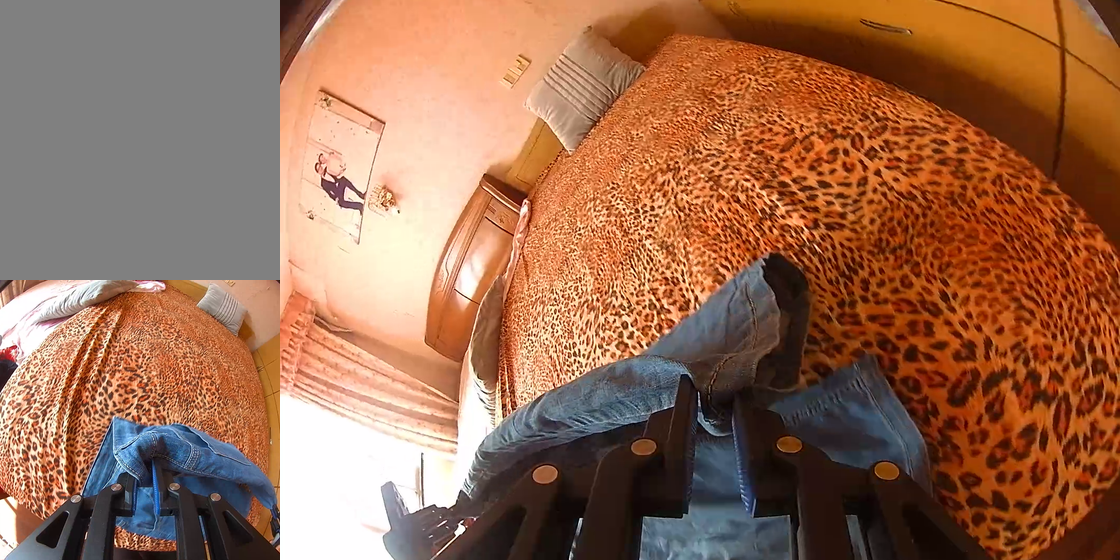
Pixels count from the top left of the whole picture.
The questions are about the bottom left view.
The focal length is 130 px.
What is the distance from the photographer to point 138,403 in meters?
0.307

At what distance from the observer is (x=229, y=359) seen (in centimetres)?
56.1

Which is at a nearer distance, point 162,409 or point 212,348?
point 162,409

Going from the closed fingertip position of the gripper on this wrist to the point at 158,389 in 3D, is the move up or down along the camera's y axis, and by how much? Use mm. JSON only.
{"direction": "up", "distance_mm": 121}

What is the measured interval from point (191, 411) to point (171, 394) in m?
0.074

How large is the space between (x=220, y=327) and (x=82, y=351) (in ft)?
3.488

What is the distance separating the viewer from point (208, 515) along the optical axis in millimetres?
53

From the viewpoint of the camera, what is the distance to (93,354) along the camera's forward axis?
0.306 m

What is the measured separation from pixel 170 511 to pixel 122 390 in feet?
0.900

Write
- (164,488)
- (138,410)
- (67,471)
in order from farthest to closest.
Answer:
(138,410)
(67,471)
(164,488)

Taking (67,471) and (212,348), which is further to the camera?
(212,348)

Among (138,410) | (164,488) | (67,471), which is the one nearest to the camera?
(164,488)

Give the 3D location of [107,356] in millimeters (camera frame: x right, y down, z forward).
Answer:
(-86, -168, 315)

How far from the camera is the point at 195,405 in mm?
360

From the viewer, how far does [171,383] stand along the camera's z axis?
357 mm

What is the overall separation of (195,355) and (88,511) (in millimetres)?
539

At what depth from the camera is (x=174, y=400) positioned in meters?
0.342

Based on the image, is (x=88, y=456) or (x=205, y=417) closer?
(x=88, y=456)

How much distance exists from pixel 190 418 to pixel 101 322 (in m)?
0.423

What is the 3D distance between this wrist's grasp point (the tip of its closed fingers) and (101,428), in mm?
159

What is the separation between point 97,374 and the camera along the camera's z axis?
0.955 feet

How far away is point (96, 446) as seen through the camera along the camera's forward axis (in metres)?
0.249

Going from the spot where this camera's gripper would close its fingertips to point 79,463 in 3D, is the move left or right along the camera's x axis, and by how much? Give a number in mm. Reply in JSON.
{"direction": "left", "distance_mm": 122}

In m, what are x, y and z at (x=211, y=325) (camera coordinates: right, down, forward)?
(0.492, -0.675, 0.655)

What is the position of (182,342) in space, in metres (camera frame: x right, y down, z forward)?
(0.162, -0.308, 0.438)

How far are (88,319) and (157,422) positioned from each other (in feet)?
1.366

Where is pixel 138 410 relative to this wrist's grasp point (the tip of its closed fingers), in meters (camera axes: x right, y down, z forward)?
(-0.006, -0.062, 0.173)
